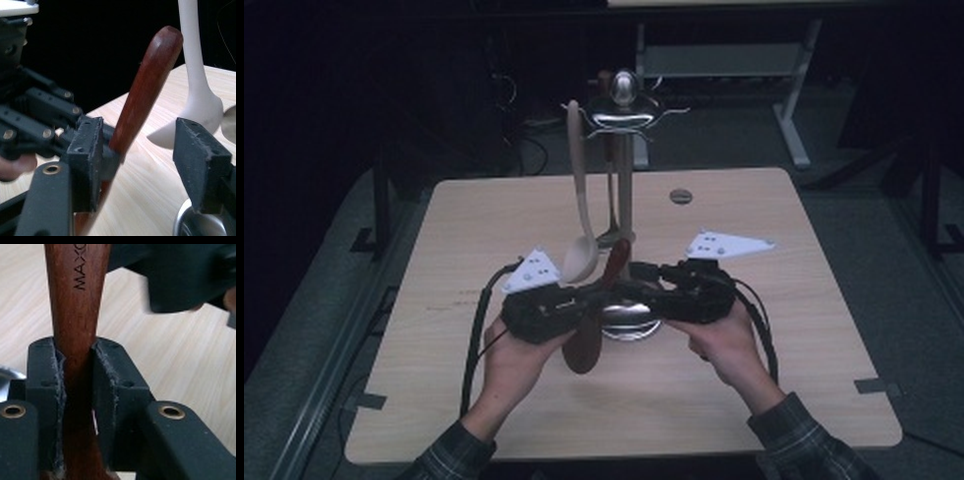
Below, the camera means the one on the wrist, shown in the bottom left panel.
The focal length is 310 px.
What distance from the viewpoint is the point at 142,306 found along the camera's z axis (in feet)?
1.542

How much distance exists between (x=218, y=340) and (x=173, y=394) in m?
0.139

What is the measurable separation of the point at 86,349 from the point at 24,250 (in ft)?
1.590

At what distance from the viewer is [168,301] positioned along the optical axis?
0.094 metres

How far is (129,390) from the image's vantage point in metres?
0.075

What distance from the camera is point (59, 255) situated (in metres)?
0.078

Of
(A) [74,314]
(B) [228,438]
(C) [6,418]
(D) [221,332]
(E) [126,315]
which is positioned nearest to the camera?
(C) [6,418]

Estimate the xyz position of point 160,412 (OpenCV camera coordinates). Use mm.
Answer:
(9, 11, 73)

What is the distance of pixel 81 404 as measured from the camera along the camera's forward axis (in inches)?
3.75

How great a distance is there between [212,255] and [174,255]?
0.044 feet

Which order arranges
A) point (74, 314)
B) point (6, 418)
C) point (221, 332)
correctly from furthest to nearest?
point (221, 332), point (74, 314), point (6, 418)

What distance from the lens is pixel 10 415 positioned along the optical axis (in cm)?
6.4

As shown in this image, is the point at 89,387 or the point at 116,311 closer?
the point at 89,387

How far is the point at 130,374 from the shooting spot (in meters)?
0.081

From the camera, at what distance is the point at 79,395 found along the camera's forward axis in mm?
95

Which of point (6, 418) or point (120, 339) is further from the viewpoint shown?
point (120, 339)

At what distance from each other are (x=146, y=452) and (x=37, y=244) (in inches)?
21.01

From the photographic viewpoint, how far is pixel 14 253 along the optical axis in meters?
0.490

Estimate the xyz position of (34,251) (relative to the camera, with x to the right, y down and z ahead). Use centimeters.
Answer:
(-14.5, -19.5, 51.3)

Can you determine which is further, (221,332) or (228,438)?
(221,332)

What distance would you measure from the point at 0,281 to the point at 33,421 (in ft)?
1.357

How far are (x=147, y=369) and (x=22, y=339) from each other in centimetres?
15.3

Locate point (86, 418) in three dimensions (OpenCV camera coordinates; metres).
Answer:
(-0.010, 0.017, 0.096)
